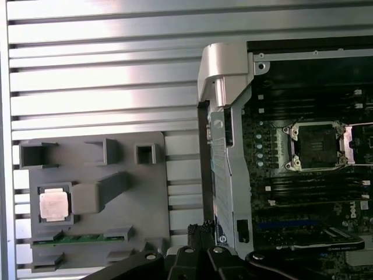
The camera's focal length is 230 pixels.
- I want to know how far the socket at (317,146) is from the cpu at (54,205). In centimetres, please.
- 41.2 cm
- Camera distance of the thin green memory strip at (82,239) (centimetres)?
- 34.4 cm
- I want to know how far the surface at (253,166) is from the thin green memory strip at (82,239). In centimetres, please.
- 28.1 cm
